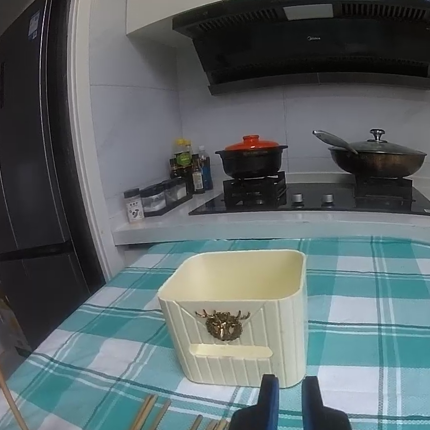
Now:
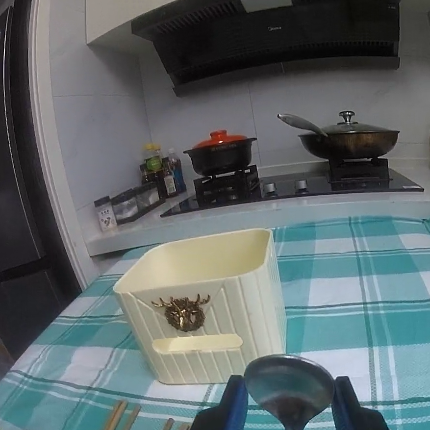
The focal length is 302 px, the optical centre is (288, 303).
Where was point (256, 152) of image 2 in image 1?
[285, 158]
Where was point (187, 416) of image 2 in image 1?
[215, 414]
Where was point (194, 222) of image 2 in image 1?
[223, 225]
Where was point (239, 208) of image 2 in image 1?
[266, 215]
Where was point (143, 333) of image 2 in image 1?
[182, 337]
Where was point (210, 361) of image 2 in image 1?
[240, 367]
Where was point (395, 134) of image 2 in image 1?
[422, 156]
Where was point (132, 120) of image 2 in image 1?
[165, 114]
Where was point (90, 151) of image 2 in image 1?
[123, 142]
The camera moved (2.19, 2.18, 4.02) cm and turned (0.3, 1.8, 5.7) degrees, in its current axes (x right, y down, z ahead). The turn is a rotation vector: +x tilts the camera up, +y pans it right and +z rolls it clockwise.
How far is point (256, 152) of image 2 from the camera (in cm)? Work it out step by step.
Same point in image 1: (285, 158)
Lens distortion: too large to triangulate
Estimated depth ≈ 114.0 cm
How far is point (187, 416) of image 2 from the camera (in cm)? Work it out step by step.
Same point in image 1: (215, 414)
Lens distortion: too large to triangulate
Estimated depth ≈ 27.9 cm
